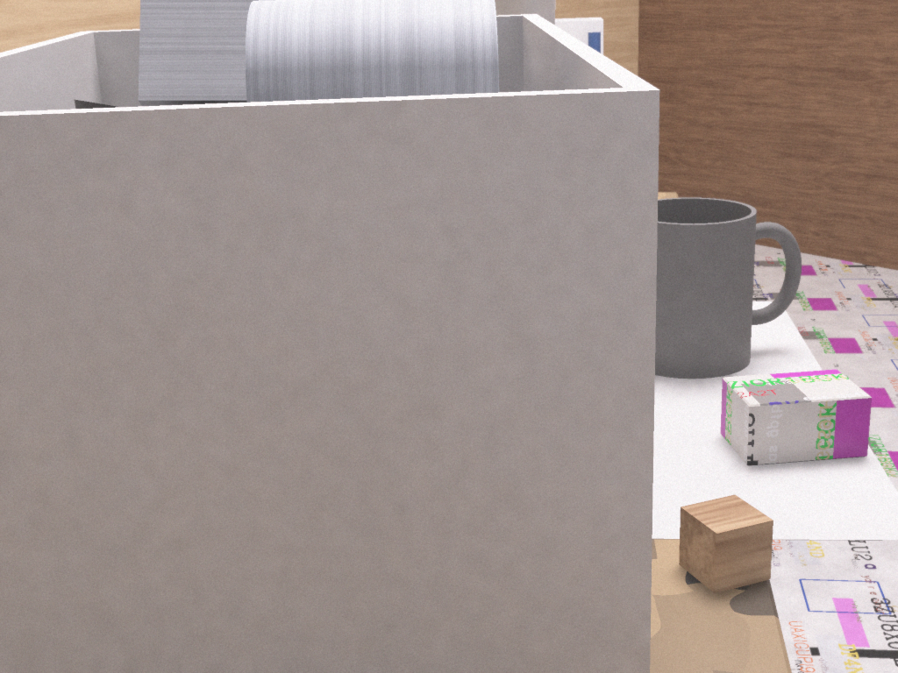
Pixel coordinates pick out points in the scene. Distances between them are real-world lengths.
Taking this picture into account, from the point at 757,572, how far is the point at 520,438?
0.191 meters

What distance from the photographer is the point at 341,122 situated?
341 millimetres

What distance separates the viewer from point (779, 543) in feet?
7.004

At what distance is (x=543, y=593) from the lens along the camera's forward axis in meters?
0.388

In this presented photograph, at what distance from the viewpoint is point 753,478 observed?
612 millimetres

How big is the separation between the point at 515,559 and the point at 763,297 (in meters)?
3.313

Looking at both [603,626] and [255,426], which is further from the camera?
[603,626]

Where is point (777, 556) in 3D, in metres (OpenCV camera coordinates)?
(0.561, 0.377, 2.090)

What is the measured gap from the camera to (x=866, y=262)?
386.8 cm

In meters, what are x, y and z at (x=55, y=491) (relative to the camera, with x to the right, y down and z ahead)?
(-0.120, 0.047, 0.373)

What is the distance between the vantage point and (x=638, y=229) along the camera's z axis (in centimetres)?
35.2

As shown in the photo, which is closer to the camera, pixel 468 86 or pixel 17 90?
pixel 468 86

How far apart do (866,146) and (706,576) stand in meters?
3.539

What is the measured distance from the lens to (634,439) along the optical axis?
1.221ft

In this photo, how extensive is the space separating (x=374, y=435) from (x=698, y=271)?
0.406 m

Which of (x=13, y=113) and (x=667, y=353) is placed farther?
(x=667, y=353)

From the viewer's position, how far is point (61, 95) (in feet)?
2.055
